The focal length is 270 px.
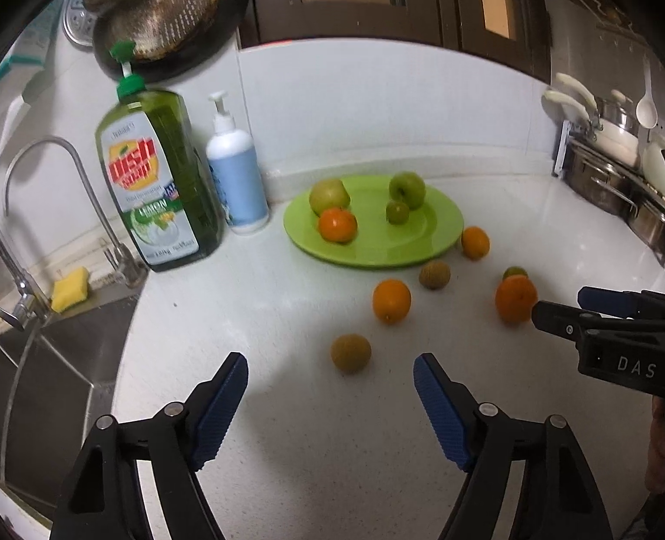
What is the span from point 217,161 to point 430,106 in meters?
0.350

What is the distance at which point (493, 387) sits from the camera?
0.154 metres

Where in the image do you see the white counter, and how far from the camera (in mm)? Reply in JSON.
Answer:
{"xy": [290, 446], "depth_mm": 140}

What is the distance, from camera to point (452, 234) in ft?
0.888

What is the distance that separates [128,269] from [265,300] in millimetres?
231

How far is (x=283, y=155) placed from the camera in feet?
1.225

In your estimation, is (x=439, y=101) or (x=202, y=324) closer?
(x=202, y=324)

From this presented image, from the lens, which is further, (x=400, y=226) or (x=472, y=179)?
(x=472, y=179)

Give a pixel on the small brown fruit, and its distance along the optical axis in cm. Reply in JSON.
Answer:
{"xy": [351, 352], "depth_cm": 17.0}

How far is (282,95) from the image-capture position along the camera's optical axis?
315 mm

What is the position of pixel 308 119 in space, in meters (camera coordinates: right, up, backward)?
(-0.035, 0.223, -0.348)

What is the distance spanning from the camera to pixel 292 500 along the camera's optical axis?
11.1cm

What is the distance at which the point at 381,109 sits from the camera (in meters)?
0.360

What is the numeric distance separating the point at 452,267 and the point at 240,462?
256 mm

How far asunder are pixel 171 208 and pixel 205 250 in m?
0.072

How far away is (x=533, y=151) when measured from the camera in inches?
18.28

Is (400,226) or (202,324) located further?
(400,226)

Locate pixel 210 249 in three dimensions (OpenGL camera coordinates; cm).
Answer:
(-15.3, 2.7, -30.9)

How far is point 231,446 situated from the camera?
0.139 meters
